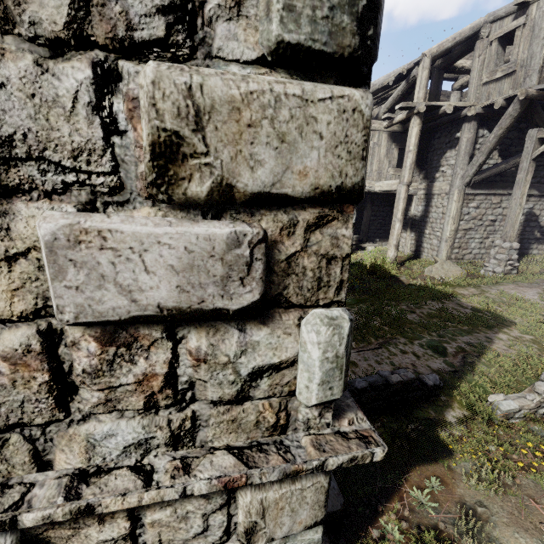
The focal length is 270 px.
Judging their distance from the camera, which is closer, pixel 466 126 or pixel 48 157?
pixel 48 157

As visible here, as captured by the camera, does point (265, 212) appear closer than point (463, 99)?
Yes

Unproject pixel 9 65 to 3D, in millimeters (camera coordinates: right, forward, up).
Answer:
(-1042, 1081, 819)

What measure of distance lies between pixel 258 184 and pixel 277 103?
14.7 inches

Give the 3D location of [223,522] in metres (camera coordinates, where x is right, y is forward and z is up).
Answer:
(-0.35, 1.98, -1.83)

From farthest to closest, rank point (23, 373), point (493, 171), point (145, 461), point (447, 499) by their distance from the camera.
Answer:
point (493, 171) > point (447, 499) > point (145, 461) > point (23, 373)

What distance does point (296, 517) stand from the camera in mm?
2029

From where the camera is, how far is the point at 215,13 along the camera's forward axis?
117 centimetres

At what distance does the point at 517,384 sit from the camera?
4379mm

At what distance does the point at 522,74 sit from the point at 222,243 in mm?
12653

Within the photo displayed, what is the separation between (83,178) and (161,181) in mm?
353

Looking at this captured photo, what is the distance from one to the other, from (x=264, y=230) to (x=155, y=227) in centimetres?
55

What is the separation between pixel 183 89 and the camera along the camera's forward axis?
117 centimetres

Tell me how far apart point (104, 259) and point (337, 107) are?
1343mm

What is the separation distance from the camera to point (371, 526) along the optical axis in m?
2.96

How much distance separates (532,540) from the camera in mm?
2715

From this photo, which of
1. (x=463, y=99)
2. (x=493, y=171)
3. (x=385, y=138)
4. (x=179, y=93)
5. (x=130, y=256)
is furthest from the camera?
(x=463, y=99)

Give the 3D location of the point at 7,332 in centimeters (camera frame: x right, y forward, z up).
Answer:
(-131, 134, -30)

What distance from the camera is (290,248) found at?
1530mm

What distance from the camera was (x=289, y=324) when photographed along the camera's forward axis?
5.44 feet

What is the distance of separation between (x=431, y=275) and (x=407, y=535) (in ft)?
30.0

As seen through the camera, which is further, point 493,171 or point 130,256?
point 493,171

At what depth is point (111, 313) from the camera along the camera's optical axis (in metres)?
1.36
